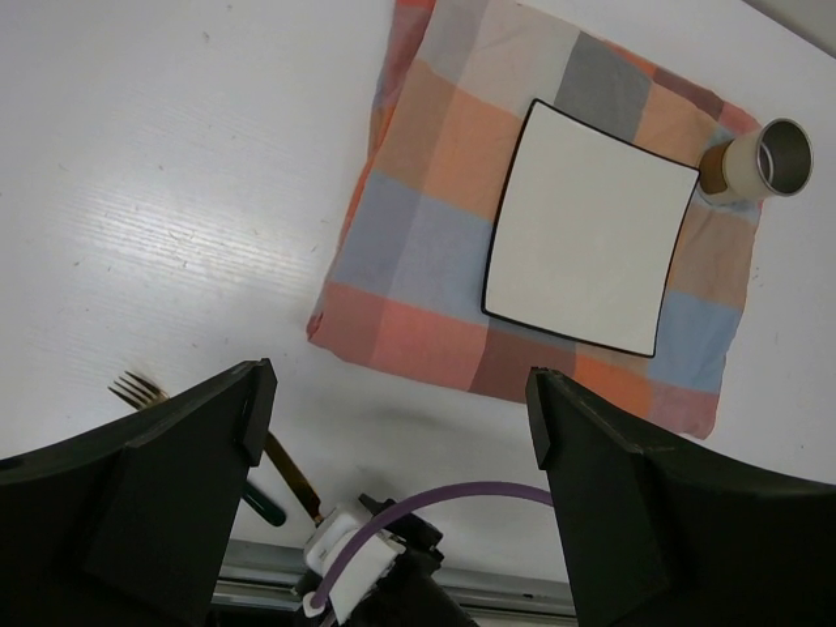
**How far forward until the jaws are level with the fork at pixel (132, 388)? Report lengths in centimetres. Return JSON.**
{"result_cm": 14.0}

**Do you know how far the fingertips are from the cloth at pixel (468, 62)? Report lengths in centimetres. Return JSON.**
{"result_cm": 41.0}

